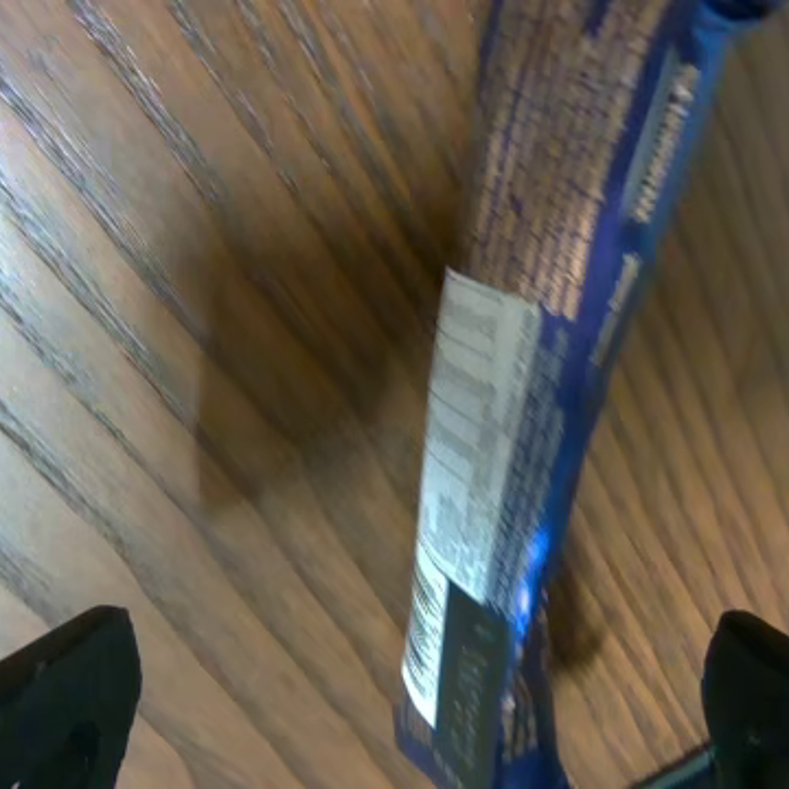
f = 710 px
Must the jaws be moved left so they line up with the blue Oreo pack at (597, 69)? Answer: Nope.
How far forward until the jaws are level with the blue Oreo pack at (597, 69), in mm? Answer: 10
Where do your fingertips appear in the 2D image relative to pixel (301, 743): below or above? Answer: Above.
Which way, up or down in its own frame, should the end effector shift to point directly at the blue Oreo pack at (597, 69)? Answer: up
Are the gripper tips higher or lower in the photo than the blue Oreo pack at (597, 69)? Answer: Lower.
